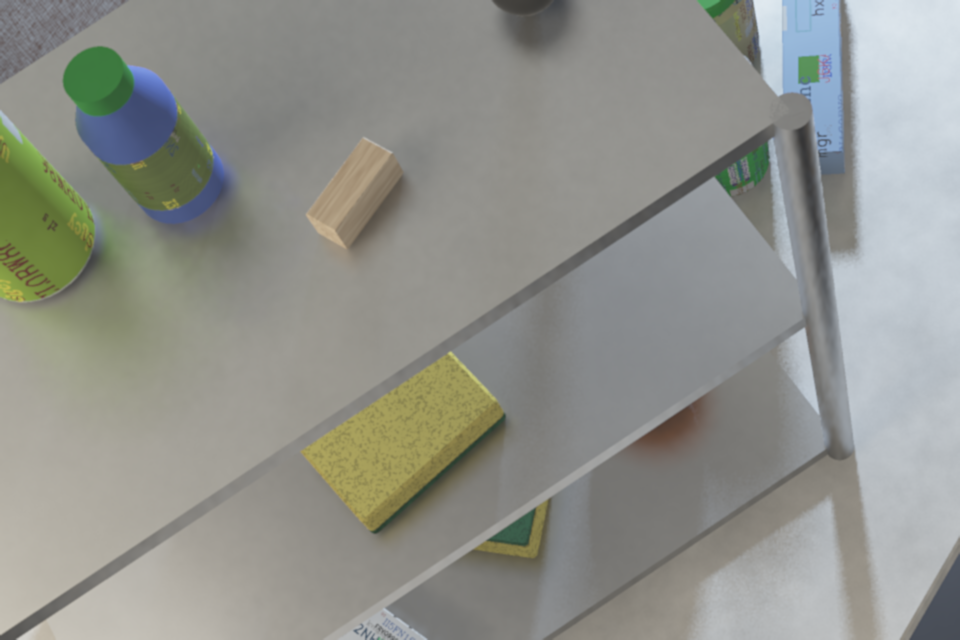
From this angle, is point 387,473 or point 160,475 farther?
point 387,473

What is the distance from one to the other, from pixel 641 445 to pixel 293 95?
1.599ft

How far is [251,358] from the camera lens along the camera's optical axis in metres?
0.885

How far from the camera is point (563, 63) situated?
0.911 metres

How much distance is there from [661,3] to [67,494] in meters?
0.379

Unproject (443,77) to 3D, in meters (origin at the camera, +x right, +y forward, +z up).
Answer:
(-0.019, 0.924, 0.123)

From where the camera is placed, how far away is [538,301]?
1126mm

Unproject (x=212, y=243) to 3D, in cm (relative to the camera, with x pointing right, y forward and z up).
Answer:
(-13.4, 91.6, 3.8)

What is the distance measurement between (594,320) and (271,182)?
26.8 centimetres

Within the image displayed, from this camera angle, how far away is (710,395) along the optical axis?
4.361 ft

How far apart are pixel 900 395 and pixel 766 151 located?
0.213 meters

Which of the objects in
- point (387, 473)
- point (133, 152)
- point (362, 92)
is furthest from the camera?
point (387, 473)

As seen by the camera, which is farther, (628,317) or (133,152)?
(628,317)

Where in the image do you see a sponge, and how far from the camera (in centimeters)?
(405,441), 108.0 centimeters

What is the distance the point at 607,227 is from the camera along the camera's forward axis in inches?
34.22

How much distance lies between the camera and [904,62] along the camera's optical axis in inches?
55.74

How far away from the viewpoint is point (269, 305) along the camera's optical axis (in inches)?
35.20

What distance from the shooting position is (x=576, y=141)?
2.925ft
